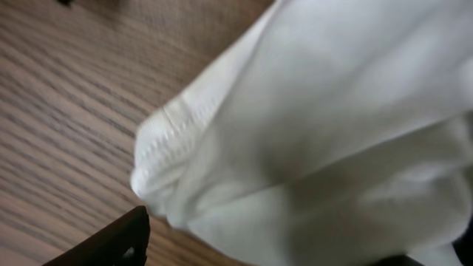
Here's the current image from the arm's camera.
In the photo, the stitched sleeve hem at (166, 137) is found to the left of the gripper.
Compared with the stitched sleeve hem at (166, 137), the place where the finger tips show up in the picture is lower.
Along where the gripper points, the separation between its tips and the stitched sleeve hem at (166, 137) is 0.6 inches.
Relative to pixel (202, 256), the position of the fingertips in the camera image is higher.
